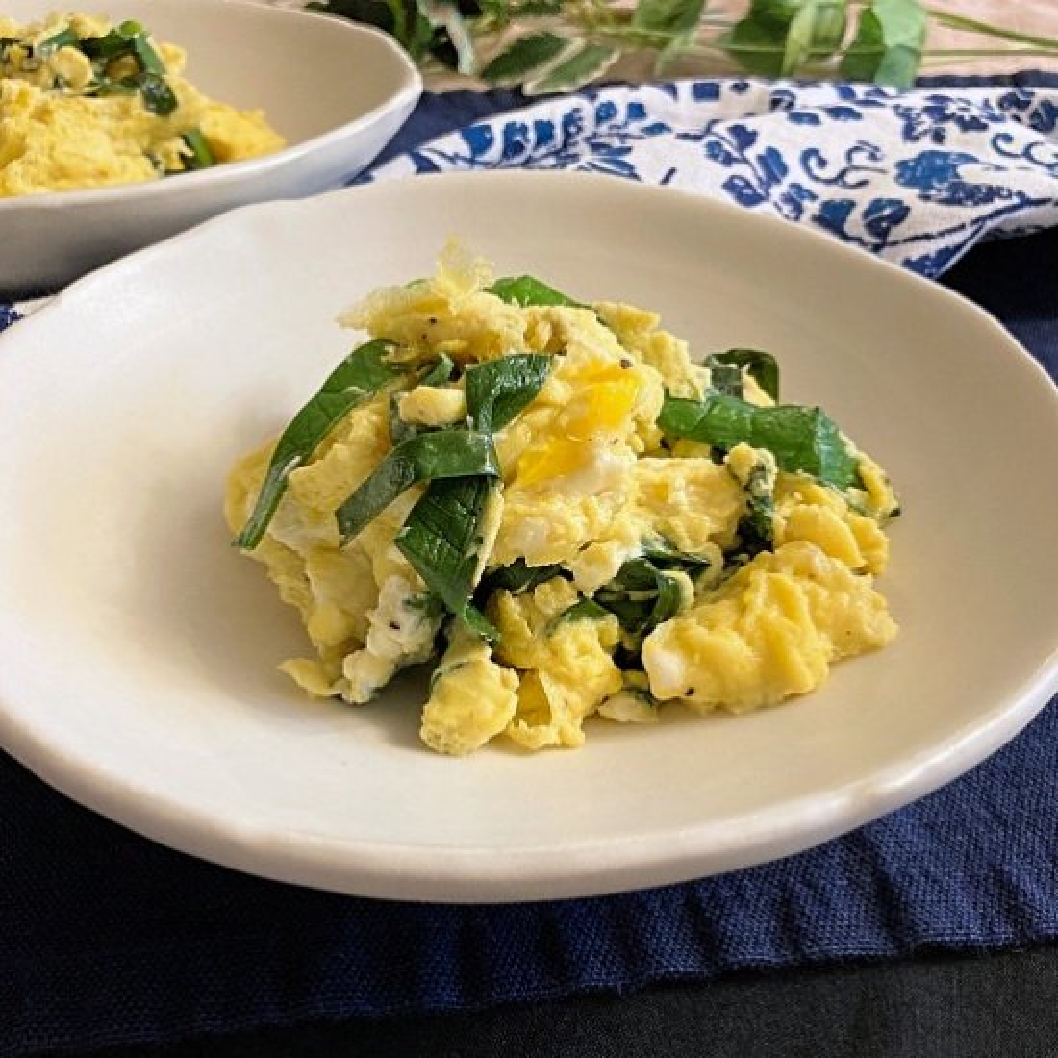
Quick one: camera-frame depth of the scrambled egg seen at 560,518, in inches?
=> 16.2 in
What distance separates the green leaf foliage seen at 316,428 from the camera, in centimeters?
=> 43.4 cm
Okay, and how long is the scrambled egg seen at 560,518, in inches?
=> 5.1 in
